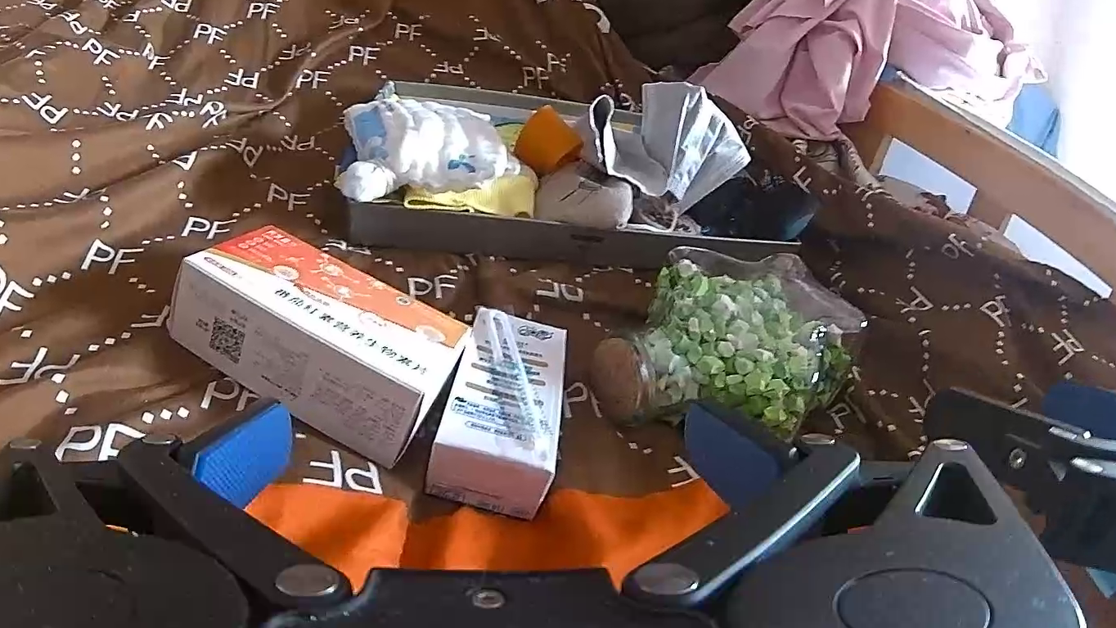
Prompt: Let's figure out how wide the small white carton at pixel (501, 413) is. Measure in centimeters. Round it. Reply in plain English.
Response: To grasp the small white carton at pixel (501, 413), the gripper must open about 5 centimeters.

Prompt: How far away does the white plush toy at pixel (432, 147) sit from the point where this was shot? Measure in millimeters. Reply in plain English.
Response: The estimated depth of the white plush toy at pixel (432, 147) from the camera is 412 millimeters.

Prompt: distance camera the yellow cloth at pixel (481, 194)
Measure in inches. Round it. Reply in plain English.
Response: Relative to the camera, the yellow cloth at pixel (481, 194) sits at a depth of 17 inches.

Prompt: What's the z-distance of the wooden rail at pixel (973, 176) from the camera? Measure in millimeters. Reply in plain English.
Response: The wooden rail at pixel (973, 176) sits 495 millimeters from the camera.

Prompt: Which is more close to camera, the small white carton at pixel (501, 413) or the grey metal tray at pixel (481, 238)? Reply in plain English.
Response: From the camera's viewpoint, the closer of the small white carton at pixel (501, 413) and the grey metal tray at pixel (481, 238) is the small white carton.

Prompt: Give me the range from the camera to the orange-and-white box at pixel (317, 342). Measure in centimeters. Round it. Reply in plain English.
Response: The orange-and-white box at pixel (317, 342) is at a depth of 25 centimeters.

